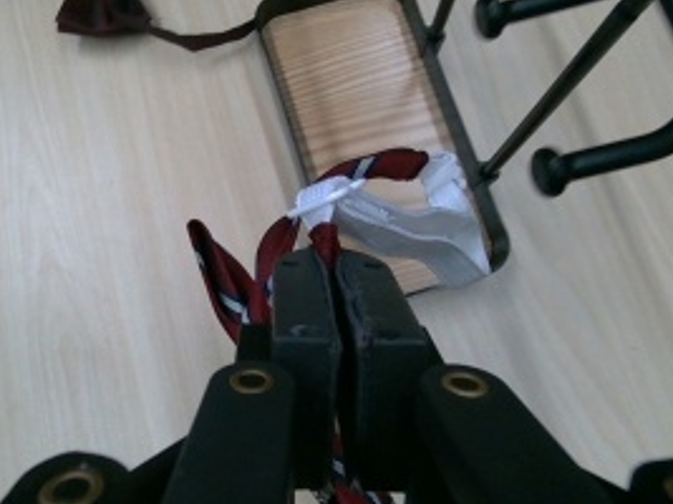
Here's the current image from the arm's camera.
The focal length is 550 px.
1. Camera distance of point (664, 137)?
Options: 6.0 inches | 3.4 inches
6.0 inches
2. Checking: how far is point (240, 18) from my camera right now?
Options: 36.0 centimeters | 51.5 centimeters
36.0 centimeters
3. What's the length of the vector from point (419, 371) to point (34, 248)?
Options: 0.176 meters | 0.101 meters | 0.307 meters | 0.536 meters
0.307 meters
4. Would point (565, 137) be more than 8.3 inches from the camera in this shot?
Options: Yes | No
Yes
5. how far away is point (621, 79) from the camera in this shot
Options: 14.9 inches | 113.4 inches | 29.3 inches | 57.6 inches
14.9 inches
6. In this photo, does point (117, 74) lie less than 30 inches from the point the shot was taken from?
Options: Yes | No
Yes
